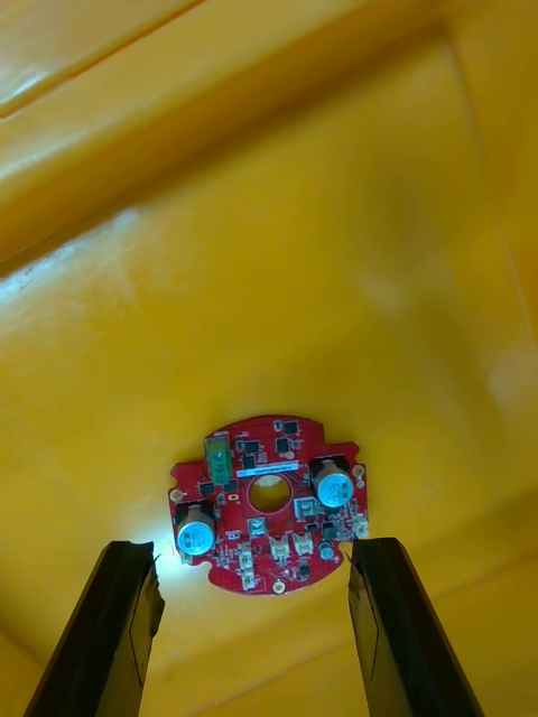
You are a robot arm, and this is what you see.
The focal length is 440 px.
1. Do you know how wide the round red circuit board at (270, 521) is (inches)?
4
